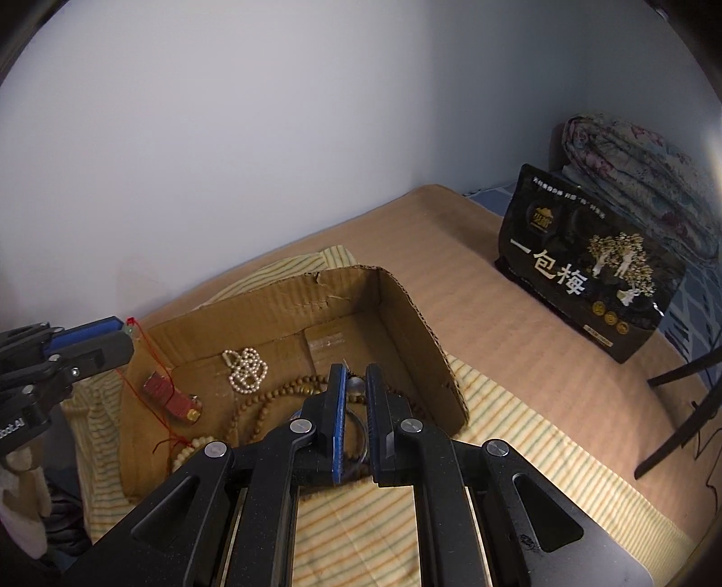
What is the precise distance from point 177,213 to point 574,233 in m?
0.477

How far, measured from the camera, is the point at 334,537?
14.6cm

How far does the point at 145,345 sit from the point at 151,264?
0.150 meters

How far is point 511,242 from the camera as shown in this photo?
0.984ft

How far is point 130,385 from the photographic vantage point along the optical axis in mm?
178

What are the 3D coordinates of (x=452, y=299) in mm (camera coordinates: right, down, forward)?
(112, -1, 308)

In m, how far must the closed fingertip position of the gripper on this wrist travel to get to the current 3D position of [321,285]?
0.138

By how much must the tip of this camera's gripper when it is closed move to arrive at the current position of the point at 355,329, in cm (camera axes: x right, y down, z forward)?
(-0.1, -0.8, 14.1)

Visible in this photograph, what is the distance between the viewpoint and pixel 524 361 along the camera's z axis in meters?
0.241

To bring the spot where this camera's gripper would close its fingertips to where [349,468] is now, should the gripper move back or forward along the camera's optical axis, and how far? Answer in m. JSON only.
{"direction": "forward", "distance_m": 0.047}

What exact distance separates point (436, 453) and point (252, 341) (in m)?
0.235

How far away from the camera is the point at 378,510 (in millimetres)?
160

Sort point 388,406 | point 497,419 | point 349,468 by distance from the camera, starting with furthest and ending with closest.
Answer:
point 497,419 → point 349,468 → point 388,406

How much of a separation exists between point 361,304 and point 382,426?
0.655ft

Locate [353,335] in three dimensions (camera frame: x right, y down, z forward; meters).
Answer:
(-0.002, 0.034, 0.266)

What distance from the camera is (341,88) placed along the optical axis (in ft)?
1.002

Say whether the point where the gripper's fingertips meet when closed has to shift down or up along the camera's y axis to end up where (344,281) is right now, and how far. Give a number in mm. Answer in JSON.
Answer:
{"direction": "up", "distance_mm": 53}

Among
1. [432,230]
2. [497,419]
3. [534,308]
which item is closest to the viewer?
[497,419]

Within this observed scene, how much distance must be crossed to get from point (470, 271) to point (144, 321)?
1.496ft

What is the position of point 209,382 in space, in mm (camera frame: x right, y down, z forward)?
(-143, 81, 236)

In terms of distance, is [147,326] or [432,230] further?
[432,230]

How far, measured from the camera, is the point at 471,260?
1.169 ft

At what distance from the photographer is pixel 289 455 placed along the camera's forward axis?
66 millimetres

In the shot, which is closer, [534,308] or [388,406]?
[388,406]

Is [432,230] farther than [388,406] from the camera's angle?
Yes

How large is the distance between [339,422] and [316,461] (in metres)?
0.016

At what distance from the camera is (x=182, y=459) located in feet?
0.581
